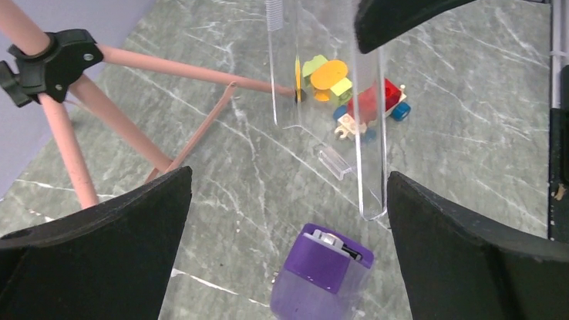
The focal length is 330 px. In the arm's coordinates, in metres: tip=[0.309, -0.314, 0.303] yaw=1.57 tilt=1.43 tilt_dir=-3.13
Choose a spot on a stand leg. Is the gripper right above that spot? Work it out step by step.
Stand leg: at (85, 90)
Going straight down, the gripper lands at: (304, 230)
Gap right in the picture: about -0.181 m
Gap up in the picture: about 0.110 m
Picture right, in the arm's axes = (cos(yaw), sin(yaw)) = (cos(1.57), sin(1.57)) = (0.001, 1.000)
Picture up, in the arm's axes = (-sin(yaw), cos(yaw)) = (-1.000, 0.001)
Move = gap right * picture right + gap up * picture up = -0.181 * (0.001, 1.000) + 0.110 * (-1.000, 0.001) = (-0.110, -0.181) m
Target = tip + move = (0.309, -0.314) + (-0.110, -0.181) = (0.199, -0.495) m
Length of the move = sqrt((-0.110)^2 + (-0.181)^2) = 0.212 m
Lined up (within 0.02 m)? 0.212 >= 0.02, so no
